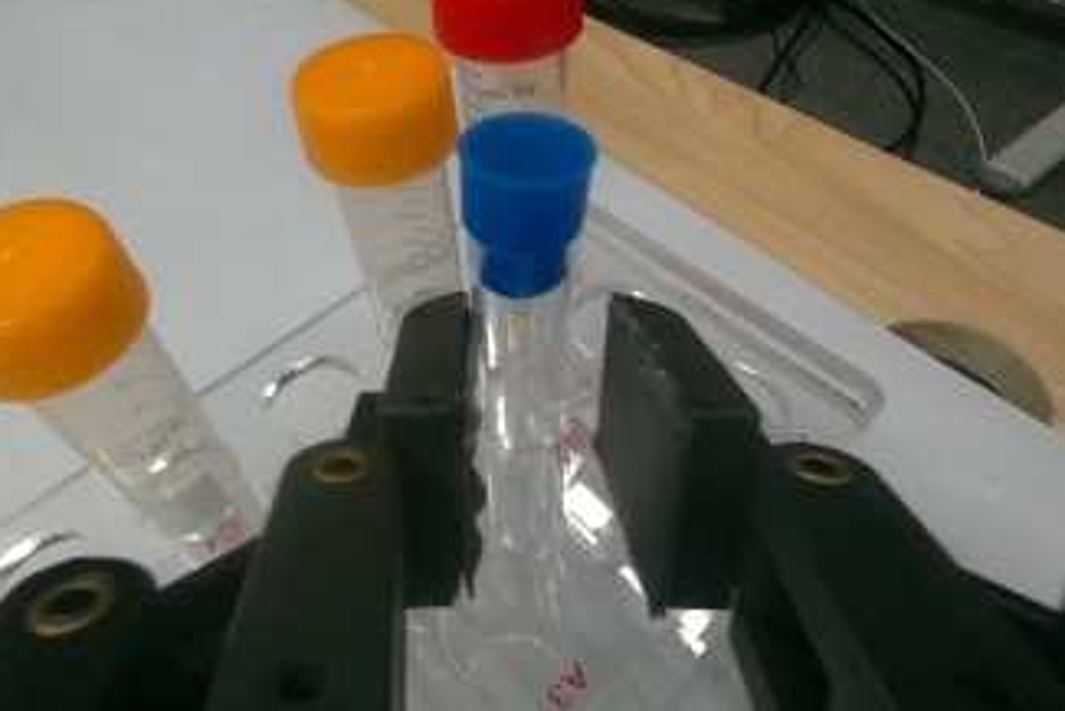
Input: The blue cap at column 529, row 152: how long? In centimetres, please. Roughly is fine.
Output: Estimated 2 centimetres.
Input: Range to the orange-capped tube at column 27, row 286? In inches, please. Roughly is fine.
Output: Looks like 3 inches.
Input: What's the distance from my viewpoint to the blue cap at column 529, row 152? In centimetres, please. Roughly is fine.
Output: Looks like 7 centimetres.
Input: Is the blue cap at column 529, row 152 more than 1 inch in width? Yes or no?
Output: no
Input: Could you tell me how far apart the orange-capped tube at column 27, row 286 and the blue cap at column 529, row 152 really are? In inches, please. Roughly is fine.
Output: roughly 2 inches
